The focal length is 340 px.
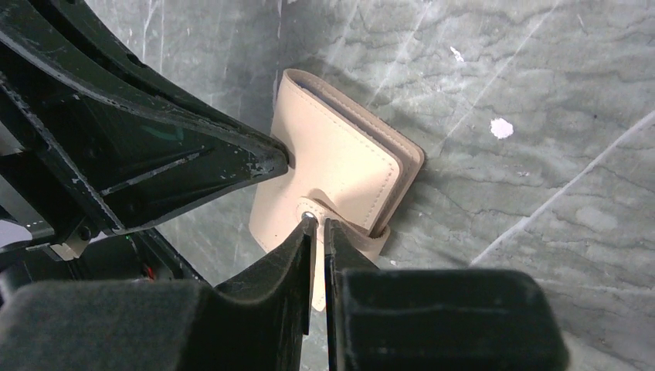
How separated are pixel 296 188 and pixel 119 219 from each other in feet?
0.263

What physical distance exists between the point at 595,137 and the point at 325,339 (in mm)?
186

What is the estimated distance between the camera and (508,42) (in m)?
0.106

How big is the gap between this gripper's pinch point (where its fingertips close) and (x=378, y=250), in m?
0.029

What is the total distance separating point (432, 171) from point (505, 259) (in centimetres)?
4.3

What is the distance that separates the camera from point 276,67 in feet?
0.586

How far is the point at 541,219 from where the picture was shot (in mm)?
113

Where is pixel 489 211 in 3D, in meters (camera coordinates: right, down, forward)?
(0.058, 0.010, 0.124)

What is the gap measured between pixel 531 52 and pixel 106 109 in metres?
0.153

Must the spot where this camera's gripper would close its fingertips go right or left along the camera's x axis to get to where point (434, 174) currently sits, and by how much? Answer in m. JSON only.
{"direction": "right", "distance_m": 0.046}

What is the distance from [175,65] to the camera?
25.0cm

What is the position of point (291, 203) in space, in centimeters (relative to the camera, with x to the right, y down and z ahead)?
(-2.2, 1.0, 17.3)

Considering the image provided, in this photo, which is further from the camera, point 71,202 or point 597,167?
point 71,202

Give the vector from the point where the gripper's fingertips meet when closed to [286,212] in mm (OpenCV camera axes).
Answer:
(-19, -3, 29)

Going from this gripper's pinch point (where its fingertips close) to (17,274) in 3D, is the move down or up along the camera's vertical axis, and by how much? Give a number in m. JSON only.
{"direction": "down", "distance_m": 0.067}

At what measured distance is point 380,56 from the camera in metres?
0.136

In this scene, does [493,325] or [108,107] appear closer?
[493,325]

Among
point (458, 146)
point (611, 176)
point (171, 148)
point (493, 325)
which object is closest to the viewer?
point (493, 325)

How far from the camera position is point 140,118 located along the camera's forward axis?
0.136m

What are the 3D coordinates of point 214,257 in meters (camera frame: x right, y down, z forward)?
(-0.107, 0.066, 0.300)

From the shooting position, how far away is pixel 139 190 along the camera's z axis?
152 mm

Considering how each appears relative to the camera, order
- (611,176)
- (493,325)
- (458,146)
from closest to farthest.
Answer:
(493,325)
(611,176)
(458,146)

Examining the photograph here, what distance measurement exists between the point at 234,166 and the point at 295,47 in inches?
2.60

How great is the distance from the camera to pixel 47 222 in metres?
0.129

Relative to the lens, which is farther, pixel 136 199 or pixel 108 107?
pixel 136 199

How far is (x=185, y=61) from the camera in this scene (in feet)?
0.782

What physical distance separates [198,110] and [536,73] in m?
0.132
